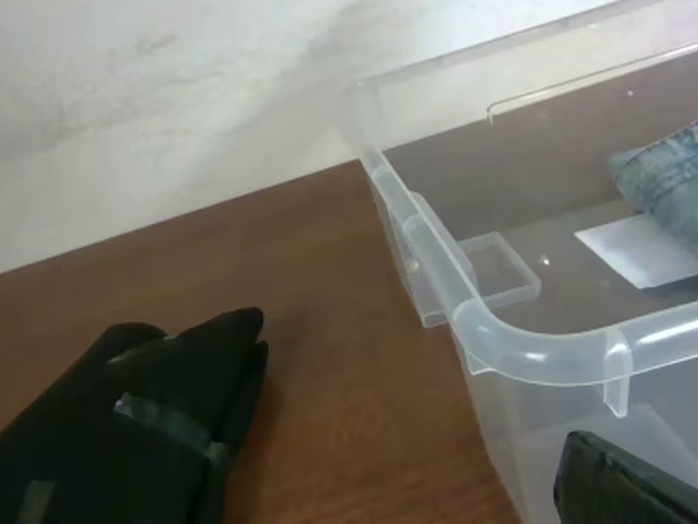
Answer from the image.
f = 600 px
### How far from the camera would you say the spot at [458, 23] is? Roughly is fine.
~59 centimeters

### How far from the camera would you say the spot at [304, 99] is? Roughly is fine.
~59 centimeters

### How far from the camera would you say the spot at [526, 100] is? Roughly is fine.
~40 centimeters

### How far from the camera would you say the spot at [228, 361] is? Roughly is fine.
~33 centimeters

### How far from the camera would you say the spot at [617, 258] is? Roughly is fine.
~39 centimeters

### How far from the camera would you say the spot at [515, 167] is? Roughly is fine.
~42 centimeters

